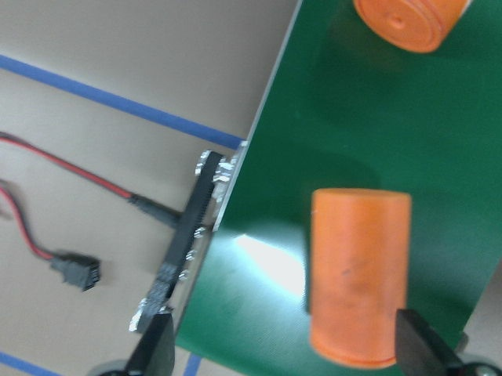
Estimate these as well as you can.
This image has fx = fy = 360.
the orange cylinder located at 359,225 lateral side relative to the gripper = right
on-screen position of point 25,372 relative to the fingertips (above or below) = below
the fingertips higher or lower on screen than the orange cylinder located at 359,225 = lower
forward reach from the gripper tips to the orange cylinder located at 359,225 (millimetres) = 20
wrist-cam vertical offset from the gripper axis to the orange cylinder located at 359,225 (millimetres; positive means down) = -38
